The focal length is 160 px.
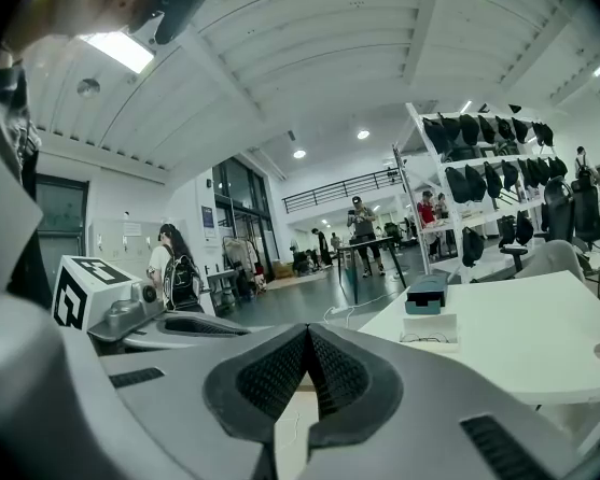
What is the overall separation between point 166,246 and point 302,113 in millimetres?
2104

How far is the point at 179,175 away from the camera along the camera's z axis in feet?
7.490

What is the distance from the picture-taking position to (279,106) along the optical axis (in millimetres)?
1642

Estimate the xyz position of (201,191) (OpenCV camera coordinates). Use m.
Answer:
(-2.077, -1.039, 3.135)

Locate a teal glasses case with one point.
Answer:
(428, 293)

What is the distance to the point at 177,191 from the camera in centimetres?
252.0

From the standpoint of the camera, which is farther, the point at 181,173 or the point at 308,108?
the point at 181,173

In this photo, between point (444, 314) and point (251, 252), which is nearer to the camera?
point (444, 314)

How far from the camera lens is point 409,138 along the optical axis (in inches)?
45.42

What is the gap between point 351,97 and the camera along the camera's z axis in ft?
5.093

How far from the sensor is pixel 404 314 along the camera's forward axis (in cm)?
53.1

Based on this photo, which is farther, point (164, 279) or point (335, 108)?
point (335, 108)

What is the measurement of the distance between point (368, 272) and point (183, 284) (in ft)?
9.987

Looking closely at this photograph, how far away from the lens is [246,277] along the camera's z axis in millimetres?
3657

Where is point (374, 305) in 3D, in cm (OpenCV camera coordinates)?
(85.7, 75.7, 170.6)

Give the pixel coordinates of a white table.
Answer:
(522,340)

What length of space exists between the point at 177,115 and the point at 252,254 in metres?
3.076

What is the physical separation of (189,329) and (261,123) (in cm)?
227.0

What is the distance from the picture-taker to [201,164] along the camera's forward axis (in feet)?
7.202
